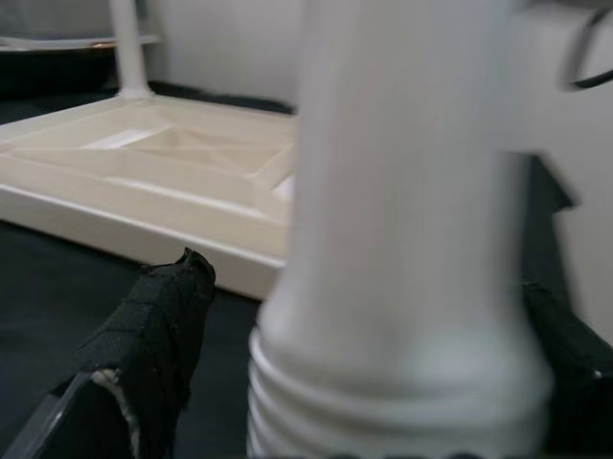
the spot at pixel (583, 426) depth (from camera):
6.2 cm
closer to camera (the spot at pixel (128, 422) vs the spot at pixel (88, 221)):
The spot at pixel (128, 422)
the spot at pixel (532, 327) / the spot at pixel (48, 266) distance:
32.7 cm
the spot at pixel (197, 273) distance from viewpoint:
9.0 cm
